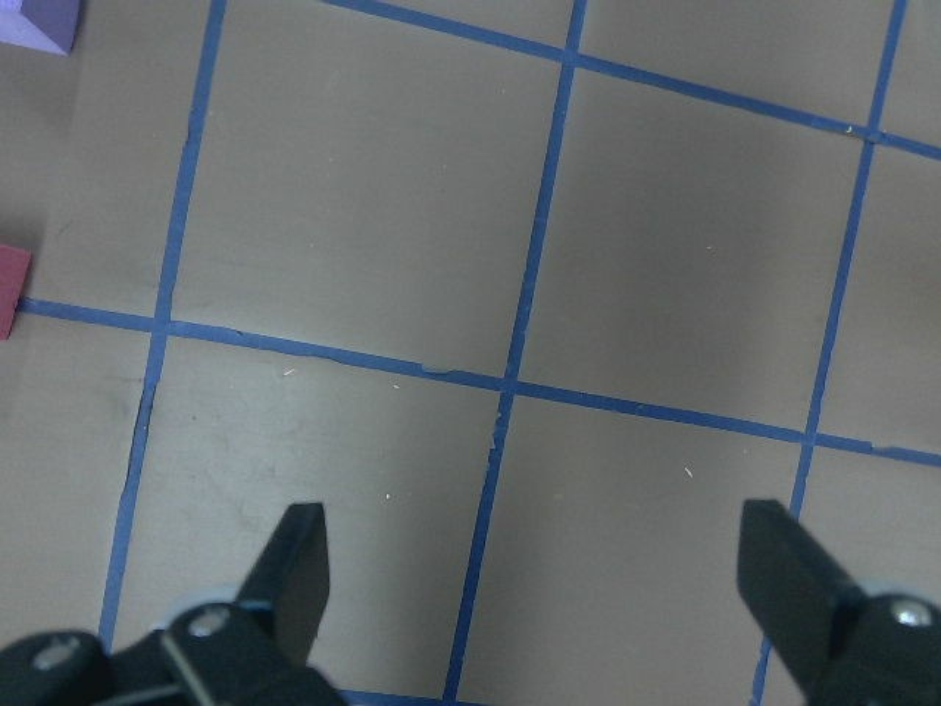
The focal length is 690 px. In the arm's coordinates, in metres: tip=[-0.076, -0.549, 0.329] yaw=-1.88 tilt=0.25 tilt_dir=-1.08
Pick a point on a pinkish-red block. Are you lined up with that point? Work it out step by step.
Pinkish-red block: pixel (15, 261)
Going straight down, the gripper lands at: (430, 394)
Error right in the image ≈ -0.257 m
Error up in the image ≈ 0.092 m
Image right, in the arm's axes = (cos(yaw), sin(yaw)) = (cos(-1.88), sin(-1.88)) = (-0.304, -0.953)
Image up, in the arm's axes = (-sin(yaw), cos(yaw)) = (0.953, -0.304)
Move = error right · image right + error up · image up = -0.257 · (-0.304, -0.953) + 0.092 · (0.953, -0.304) = (0.166, 0.217) m
Target = tip + move = (-0.076, -0.549) + (0.166, 0.217) = (0.090, -0.332) m
Length of the move = √(0.166² + 0.217²) = 0.273 m
Lined up (within 0.02 m)? 0.273 ≥ 0.02, so no
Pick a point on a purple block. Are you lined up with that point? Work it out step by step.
Purple block: pixel (40, 25)
Going straight down, the gripper lands at: (430, 394)
Error right in the image ≈ -0.231 m
Error up in the image ≈ 0.231 m
Image right, in the arm's axes = (cos(yaw), sin(yaw)) = (cos(-1.88), sin(-1.88)) = (-0.304, -0.953)
Image up, in the arm's axes = (-sin(yaw), cos(yaw)) = (0.953, -0.304)
Move = error right · image right + error up · image up = -0.231 · (-0.304, -0.953) + 0.231 · (0.953, -0.304) = (0.290, 0.150) m
Target = tip + move = (-0.076, -0.549) + (0.290, 0.150) = (0.214, -0.399) m
Length of the move = √(0.290² + 0.150²) = 0.326 m
Lined up (within 0.02 m)? 0.326 ≥ 0.02, so no
